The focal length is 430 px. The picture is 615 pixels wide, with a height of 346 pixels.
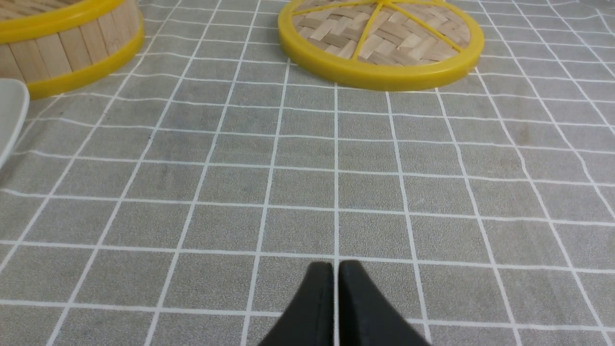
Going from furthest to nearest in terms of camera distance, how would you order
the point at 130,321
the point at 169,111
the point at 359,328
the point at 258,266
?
the point at 169,111 → the point at 258,266 → the point at 130,321 → the point at 359,328

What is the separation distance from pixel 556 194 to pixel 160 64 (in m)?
0.371

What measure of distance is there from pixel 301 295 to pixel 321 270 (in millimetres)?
14

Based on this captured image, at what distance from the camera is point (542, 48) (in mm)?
498

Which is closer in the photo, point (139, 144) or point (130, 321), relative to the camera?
point (130, 321)

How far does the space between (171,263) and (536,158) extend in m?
0.285

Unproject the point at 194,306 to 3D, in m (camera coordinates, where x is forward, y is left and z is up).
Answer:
(0.242, 0.067, -0.069)

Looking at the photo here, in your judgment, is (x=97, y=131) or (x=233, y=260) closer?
(x=233, y=260)

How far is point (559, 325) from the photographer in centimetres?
24.2

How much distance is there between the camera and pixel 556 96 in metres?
0.421

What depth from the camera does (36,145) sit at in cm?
33.5

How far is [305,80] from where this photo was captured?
1.397 ft

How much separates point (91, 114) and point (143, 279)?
18.6cm

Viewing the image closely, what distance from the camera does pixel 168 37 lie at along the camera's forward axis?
476mm

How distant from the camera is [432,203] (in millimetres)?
307

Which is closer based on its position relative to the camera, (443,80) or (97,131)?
(97,131)

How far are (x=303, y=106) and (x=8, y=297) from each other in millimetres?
256

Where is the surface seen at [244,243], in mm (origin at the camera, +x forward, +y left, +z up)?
(275, 45, -39)

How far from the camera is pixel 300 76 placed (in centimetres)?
43.2

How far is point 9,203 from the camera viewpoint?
0.292m

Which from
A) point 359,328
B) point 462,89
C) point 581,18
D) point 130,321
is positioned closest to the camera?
point 359,328

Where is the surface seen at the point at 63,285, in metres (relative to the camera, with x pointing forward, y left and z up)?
(0.248, 0.143, -0.059)

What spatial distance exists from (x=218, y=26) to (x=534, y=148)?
0.359 metres
